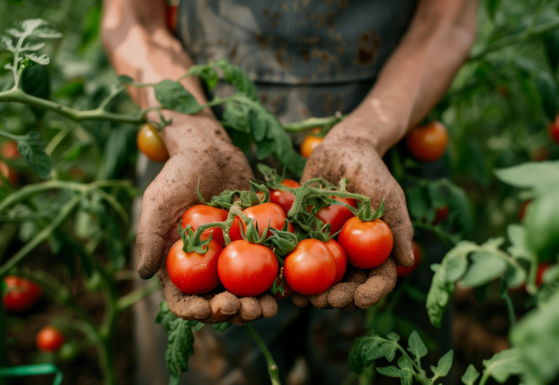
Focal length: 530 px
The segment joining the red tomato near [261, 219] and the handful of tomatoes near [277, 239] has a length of 0.027 m.
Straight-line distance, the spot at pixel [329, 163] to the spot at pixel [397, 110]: 0.136 m.
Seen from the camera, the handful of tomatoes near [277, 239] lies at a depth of 0.519 m.
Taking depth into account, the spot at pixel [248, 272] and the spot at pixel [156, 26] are 0.456 m apart.
